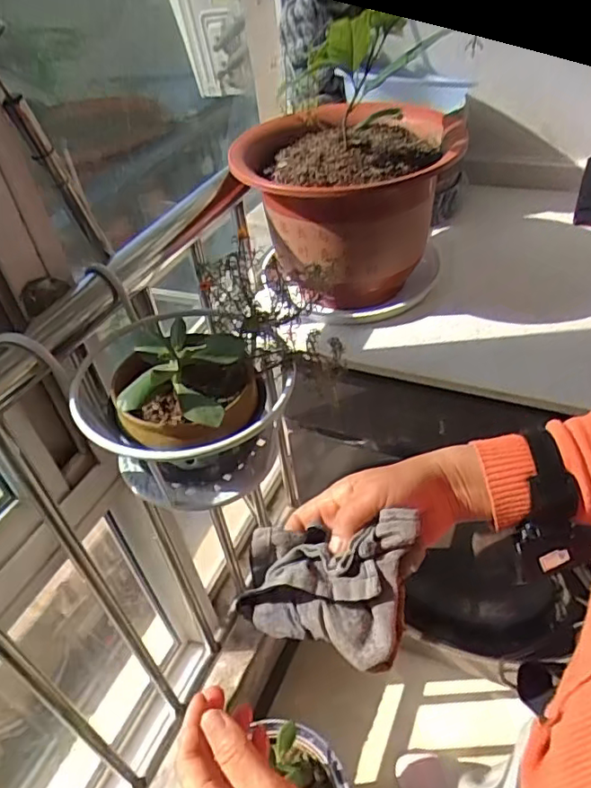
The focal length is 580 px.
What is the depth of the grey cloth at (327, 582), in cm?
41.1
